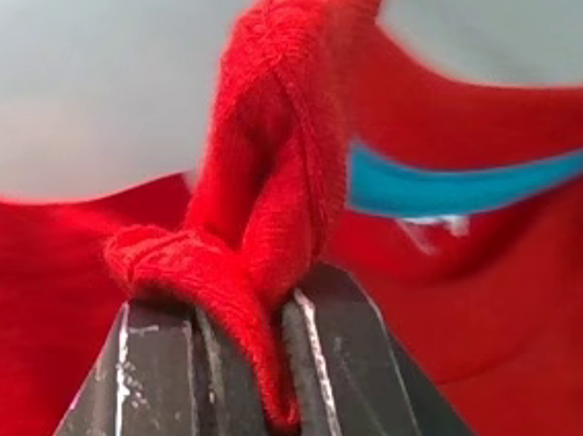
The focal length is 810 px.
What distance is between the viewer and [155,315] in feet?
0.244

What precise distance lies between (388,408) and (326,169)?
0.086 ft

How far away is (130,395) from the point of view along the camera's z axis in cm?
6.6

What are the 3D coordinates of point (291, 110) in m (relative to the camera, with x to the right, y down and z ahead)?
(0.000, -0.011, 0.081)

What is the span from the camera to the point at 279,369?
6.9 centimetres

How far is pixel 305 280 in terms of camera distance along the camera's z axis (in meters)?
0.079

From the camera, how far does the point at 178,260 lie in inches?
3.12

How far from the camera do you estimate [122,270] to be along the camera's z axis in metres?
0.083

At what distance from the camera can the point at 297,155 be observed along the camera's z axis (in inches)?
3.22

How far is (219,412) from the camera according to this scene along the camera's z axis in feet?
0.213

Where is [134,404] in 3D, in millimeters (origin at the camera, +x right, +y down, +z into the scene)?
(-13, 15, 65)

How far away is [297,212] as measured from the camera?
8.1 cm

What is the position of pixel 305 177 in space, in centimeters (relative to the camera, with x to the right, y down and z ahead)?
(0.1, -0.4, 8.2)
